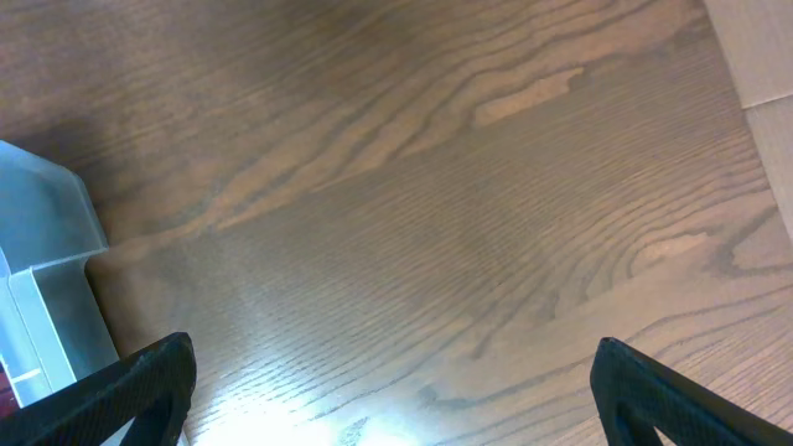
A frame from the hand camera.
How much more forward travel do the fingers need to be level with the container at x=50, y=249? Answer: 11.4 cm
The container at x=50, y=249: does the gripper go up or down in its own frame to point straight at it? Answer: down
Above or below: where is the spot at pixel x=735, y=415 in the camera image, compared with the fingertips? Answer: below
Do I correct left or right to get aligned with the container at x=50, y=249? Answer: left
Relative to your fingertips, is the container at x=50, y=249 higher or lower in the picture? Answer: higher
